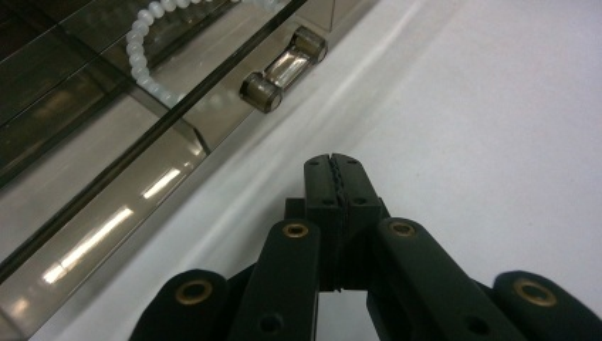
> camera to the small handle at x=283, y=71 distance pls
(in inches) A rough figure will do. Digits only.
4
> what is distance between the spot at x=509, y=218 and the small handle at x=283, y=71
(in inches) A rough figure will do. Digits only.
4
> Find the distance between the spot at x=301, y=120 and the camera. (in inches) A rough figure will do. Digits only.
6
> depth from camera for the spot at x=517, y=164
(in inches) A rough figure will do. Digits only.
5
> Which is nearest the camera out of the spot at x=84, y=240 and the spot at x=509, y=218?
spot at x=84, y=240
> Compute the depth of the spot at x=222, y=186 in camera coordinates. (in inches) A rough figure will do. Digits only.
5
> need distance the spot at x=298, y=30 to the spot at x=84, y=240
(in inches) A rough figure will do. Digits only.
4
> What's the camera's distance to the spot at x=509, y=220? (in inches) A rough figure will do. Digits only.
5
